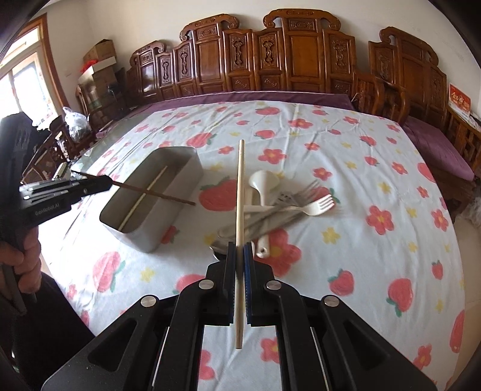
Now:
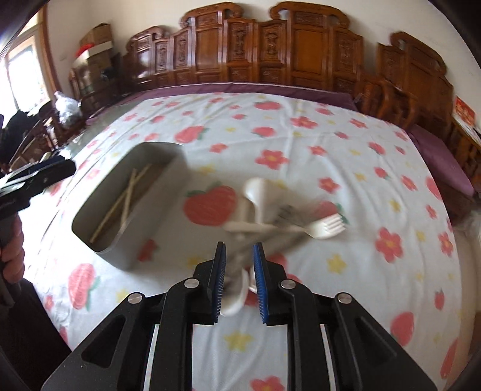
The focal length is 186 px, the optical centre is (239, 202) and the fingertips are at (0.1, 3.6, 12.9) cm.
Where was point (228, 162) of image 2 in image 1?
[235, 160]
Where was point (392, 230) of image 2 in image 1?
[382, 208]
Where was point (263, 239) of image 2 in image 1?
[266, 217]
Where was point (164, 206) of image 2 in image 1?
[182, 197]
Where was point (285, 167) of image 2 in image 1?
[284, 162]
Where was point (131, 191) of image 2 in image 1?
[152, 189]
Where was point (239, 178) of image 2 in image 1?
[244, 173]
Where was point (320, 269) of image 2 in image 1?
[316, 240]
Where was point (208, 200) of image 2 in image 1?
[220, 191]
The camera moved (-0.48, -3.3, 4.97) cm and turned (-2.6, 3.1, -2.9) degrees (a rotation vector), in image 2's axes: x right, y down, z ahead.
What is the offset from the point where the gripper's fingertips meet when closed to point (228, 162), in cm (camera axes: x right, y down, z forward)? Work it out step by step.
Match in image 1: (235, 160)
Lens distortion: small
With the camera's turn undone = (235, 160) rotated by (2.6, -3.1, 2.9) degrees = (227, 151)
Shift in y = 151 - 162 = -11 px
Pixels from centre = 151 - 202 = -51 px
Depth = (focal length * move down - pixels from centre * move ahead) / shift = (186 * (-3.3) - (-51) * 4.97) / (-11) = (-613.8 - (-253.47)) / (-11) = -360.33 / (-11) = 32.8 cm
Right of the camera ≈ -2.0 cm
Down from the camera ≈ -7.3 cm
From the fingertips = (right, down, depth) - fingertips = (-2.0, -7.3, 32.8) - (0.1, 3.6, 12.9) = (-2.1, -10.9, 19.9) cm
Between the fingers? no
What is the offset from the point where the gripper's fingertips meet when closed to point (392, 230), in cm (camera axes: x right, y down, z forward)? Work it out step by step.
Match in image 1: (382, 208)
Lens distortion: too large to triangulate
Depth ≈ 20.9 cm
Right of the camera ≈ 23.3 cm
Down from the camera ≈ 4.2 cm
From the fingertips = (right, down, depth) - fingertips = (23.3, 4.2, 20.9) - (0.1, 3.6, 12.9) = (23.2, 0.6, 8.0) cm
Between the fingers? no
